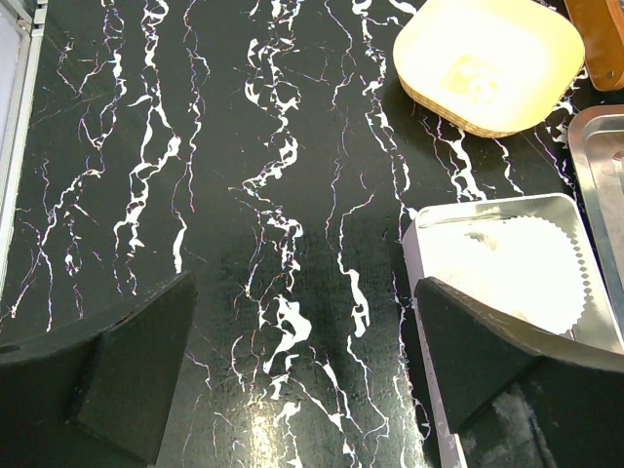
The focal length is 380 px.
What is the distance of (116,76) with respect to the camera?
37.3 centimetres

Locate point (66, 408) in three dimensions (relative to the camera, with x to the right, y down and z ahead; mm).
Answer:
(-52, 36, 80)

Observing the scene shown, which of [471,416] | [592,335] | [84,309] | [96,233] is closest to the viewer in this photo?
[471,416]

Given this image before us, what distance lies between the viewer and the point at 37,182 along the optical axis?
0.34 metres

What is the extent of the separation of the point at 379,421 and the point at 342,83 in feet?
0.96

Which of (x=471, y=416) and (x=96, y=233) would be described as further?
(x=96, y=233)

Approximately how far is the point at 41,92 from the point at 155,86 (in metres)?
0.11

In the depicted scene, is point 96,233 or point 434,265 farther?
point 96,233

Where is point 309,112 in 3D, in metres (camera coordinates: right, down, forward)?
(-0.004, -0.116, 0.352)

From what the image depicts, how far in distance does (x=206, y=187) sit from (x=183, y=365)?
147 mm

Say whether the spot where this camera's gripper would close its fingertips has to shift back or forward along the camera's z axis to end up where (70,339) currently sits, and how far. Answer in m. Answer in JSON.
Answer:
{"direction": "back", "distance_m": 0.064}

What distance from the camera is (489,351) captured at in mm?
82

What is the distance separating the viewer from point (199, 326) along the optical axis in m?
0.29

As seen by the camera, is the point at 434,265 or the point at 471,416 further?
the point at 434,265

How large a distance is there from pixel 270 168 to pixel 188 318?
0.678ft

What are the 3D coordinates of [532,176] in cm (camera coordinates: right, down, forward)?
(18.9, -5.2, 32.4)

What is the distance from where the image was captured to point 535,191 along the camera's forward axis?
32.0 cm

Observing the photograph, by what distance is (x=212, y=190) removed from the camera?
1.084 ft

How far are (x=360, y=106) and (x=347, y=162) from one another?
60 millimetres

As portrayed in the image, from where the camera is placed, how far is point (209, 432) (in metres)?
0.27

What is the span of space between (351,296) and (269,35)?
275mm

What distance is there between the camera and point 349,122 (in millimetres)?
347

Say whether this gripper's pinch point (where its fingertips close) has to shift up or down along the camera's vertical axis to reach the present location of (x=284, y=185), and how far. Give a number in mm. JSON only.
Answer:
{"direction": "up", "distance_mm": 64}

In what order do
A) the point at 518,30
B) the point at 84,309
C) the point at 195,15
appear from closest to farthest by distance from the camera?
the point at 84,309
the point at 518,30
the point at 195,15

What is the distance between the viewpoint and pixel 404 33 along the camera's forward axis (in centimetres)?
33.3

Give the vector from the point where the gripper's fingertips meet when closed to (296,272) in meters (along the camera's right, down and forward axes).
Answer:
(-0.011, 0.009, 0.156)

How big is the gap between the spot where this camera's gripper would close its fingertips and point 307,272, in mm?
156
